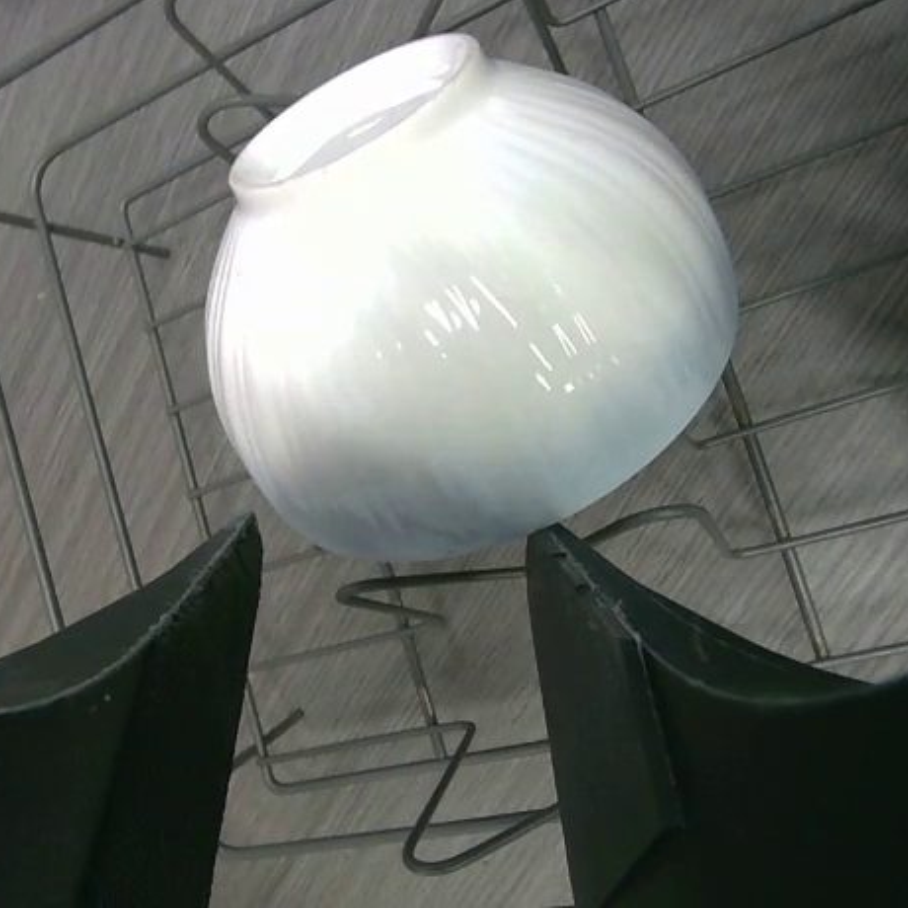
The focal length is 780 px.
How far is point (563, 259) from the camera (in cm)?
12.5
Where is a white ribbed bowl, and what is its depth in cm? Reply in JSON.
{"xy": [468, 316], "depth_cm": 12.5}
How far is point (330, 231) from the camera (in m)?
0.130
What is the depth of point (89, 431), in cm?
29.6
